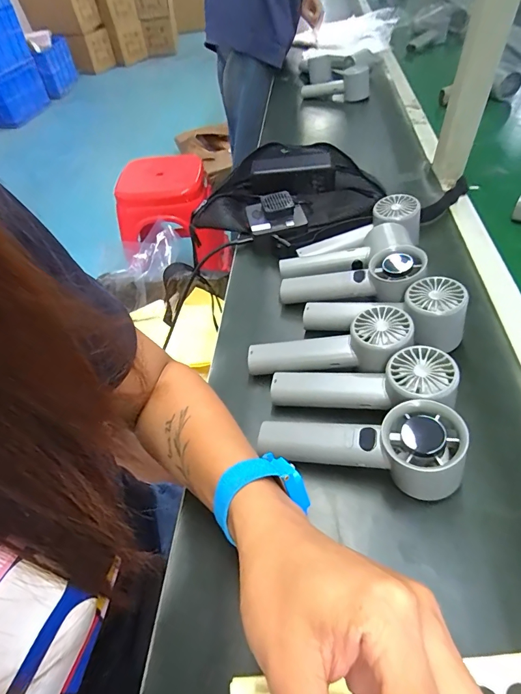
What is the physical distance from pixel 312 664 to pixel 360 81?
3.468ft

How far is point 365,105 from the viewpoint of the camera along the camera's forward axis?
88.0 centimetres

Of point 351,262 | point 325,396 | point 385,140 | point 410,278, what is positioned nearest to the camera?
point 325,396

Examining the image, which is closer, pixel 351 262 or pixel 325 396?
pixel 325 396

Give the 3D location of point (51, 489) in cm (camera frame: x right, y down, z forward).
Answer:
(-10.2, 7.0, 18.9)

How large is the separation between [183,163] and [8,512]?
142.0 cm

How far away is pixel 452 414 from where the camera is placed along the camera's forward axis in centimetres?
27.7

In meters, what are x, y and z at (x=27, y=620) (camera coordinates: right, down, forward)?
(-0.112, 0.132, 0.186)

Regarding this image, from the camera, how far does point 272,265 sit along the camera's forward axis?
0.536 m

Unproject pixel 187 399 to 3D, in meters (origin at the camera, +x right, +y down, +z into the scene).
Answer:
(-0.057, 0.041, 0.302)

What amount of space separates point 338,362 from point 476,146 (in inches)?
29.16

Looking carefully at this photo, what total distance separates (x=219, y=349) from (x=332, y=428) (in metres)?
0.170

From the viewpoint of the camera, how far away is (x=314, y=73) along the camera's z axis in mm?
1013

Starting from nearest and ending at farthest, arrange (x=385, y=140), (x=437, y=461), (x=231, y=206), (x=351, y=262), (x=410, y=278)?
(x=437, y=461) < (x=410, y=278) < (x=351, y=262) < (x=231, y=206) < (x=385, y=140)

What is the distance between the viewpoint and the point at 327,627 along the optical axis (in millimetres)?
139

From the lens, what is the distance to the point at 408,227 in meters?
0.463

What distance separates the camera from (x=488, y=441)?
0.328m

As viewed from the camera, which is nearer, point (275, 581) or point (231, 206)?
point (275, 581)

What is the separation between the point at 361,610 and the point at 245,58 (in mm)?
1375

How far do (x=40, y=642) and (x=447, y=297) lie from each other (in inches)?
15.07

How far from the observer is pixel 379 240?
44.9 centimetres

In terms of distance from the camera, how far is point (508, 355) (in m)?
0.372

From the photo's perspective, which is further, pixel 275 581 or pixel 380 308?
pixel 380 308
